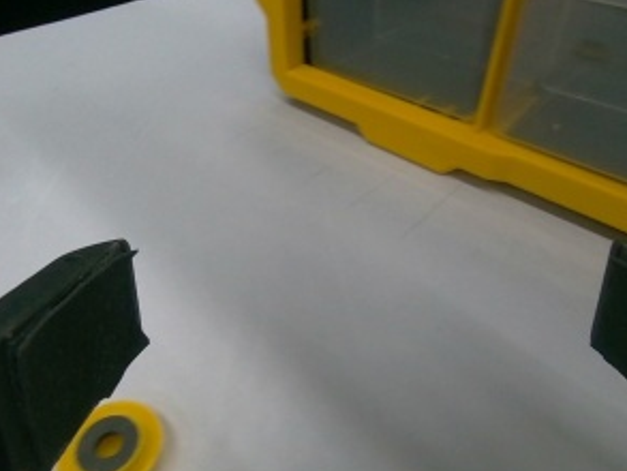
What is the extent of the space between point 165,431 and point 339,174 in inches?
5.85

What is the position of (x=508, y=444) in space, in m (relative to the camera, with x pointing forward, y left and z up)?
(0.139, -0.060, -0.064)

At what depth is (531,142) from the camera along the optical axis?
0.210 metres

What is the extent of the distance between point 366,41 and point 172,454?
0.211 metres

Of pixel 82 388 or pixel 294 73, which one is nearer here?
pixel 82 388

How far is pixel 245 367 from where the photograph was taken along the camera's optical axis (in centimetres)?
16.1

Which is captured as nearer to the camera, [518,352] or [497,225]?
[518,352]

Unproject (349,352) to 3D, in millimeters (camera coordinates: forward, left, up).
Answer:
(165, -13, -42)

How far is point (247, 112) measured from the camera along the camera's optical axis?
29.4 centimetres

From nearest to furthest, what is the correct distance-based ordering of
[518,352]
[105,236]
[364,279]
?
[518,352], [364,279], [105,236]

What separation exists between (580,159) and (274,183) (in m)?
0.142

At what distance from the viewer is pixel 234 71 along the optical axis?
1.111 feet

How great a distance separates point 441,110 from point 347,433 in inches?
6.44

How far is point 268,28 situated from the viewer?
0.276 meters

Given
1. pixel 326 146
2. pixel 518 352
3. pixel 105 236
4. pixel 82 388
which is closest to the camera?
pixel 82 388

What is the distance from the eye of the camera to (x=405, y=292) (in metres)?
0.185

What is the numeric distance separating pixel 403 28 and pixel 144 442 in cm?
20.6

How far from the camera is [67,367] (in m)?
0.067

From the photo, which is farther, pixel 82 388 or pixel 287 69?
pixel 287 69

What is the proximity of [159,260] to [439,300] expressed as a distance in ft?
0.385

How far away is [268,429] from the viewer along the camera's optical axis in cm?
14.4

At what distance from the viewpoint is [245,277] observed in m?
0.192

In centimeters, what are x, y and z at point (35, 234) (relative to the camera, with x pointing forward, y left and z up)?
(21.3, 12.5, 0.0)
